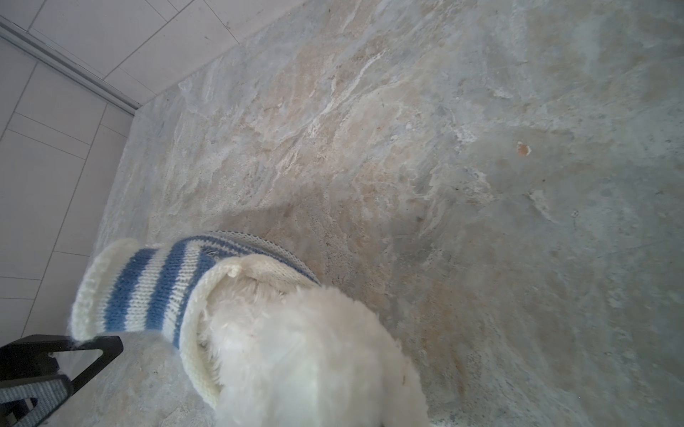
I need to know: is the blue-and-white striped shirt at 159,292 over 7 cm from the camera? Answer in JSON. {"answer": true}
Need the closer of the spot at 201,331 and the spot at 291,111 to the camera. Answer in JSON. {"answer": "spot at 201,331"}
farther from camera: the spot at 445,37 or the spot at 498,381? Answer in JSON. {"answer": "spot at 445,37"}
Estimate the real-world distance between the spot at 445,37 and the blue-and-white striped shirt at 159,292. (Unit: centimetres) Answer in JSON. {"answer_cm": 31.4}
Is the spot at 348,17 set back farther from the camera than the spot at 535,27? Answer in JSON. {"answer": true}
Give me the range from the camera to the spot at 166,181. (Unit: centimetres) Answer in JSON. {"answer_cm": 44.3}
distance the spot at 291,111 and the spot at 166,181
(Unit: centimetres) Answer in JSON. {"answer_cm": 28.3}
